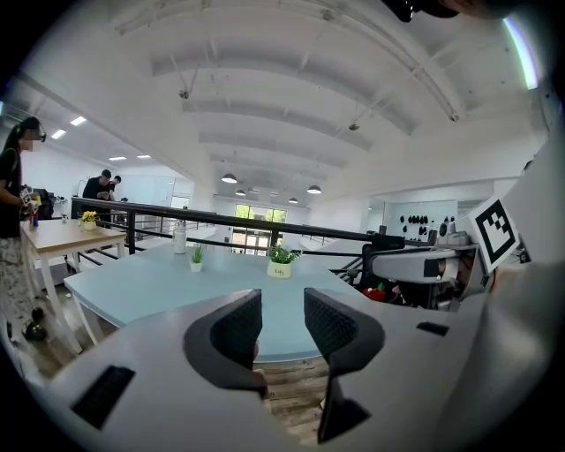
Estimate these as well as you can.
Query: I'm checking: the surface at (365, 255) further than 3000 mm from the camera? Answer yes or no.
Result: No
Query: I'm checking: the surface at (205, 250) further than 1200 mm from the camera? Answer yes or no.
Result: No
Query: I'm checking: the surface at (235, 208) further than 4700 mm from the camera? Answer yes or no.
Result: Yes
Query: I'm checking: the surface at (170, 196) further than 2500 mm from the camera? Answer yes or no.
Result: Yes
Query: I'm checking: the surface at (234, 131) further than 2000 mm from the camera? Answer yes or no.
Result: Yes
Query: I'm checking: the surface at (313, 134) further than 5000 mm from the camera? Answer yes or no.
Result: No
